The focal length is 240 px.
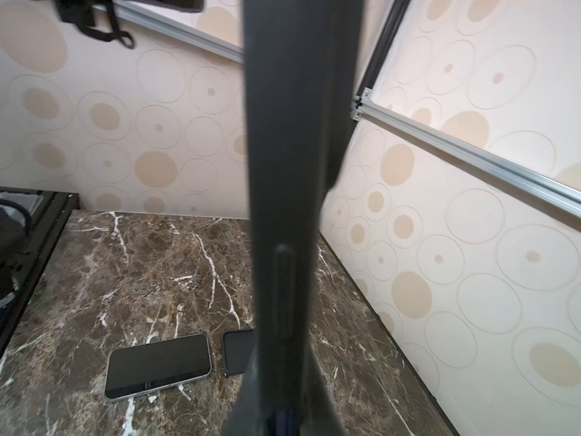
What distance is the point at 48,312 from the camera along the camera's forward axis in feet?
1.27

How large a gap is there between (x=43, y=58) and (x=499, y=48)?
894mm

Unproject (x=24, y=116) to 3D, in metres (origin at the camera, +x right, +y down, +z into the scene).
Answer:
(-0.566, -0.203, 0.499)

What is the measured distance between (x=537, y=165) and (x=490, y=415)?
1.411 ft

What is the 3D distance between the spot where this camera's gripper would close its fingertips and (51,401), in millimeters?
416

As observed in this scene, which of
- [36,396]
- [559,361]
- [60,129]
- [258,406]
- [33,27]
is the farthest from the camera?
[60,129]

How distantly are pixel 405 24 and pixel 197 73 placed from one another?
568 millimetres

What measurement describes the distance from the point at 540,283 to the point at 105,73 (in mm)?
912

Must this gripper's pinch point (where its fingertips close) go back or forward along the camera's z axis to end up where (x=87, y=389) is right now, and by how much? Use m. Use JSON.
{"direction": "forward", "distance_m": 0.238}

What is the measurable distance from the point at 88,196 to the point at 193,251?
322 millimetres

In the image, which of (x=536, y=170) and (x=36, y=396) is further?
(x=536, y=170)

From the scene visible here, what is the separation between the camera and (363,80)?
0.75 m

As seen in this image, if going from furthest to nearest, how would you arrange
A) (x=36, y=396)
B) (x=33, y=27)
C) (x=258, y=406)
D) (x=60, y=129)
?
(x=60, y=129) → (x=33, y=27) → (x=36, y=396) → (x=258, y=406)

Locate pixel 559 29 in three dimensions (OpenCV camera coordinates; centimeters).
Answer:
(44.1, -29.0, 41.3)

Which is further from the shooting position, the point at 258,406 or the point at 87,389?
the point at 87,389

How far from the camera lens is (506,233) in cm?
46.3

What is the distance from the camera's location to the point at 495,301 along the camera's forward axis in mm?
473

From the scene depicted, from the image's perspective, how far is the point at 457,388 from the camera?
20.35 inches

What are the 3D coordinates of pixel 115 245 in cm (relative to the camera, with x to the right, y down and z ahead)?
(-39.4, 5.8, 53.6)

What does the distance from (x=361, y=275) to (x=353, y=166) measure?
32.9 centimetres

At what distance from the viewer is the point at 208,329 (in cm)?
46.2

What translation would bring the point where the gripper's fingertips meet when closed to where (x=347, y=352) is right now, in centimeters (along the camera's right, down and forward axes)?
(12.5, 22.1, 43.7)

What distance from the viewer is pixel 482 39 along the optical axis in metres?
0.51

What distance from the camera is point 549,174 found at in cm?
41.6

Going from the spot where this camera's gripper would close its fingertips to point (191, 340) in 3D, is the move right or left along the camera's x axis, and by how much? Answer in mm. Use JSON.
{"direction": "left", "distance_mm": 173}

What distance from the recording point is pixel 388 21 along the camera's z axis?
678mm

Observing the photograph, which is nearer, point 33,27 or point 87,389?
point 87,389
